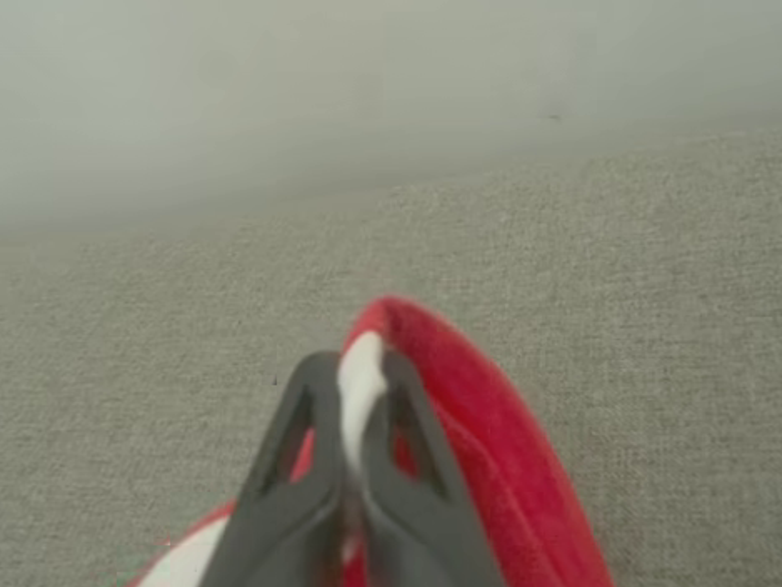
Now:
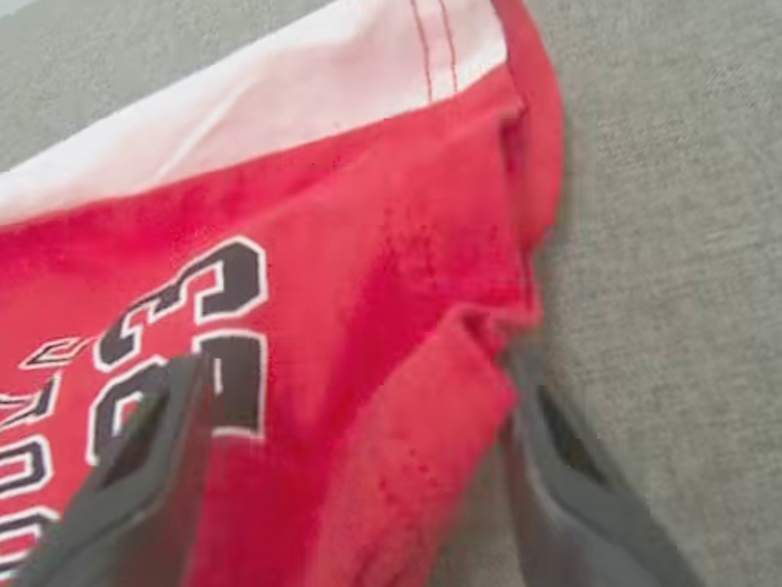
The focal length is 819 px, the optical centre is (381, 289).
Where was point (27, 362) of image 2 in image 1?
out of view
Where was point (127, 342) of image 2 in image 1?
out of view
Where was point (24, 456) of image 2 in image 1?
out of view
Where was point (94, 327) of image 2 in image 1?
out of view
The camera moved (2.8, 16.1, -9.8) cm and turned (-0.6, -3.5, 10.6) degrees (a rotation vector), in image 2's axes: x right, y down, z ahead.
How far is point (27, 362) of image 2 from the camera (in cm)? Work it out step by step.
In image 1: out of view, so can't triangulate
Depth ≈ 15.2 cm
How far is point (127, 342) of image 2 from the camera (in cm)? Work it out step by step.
In image 1: out of view, so can't triangulate
Depth ≈ 12.6 cm
